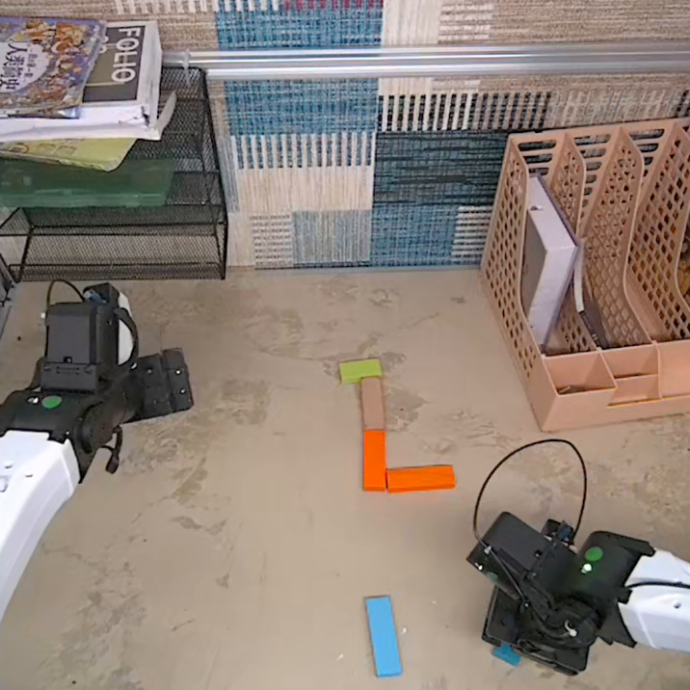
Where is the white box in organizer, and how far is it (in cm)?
(548, 249), 95.9 cm
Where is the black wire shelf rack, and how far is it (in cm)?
(41, 245), 121.0 cm
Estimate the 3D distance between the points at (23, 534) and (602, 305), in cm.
92.1
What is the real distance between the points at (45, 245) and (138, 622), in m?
0.646
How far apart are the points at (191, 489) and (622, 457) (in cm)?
59.7
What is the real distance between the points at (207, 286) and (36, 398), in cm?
63.7
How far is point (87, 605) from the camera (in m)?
0.884
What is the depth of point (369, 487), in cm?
96.4
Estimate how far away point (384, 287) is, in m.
1.212
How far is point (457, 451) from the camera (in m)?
1.022
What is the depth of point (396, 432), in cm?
103.1
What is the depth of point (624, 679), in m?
0.825
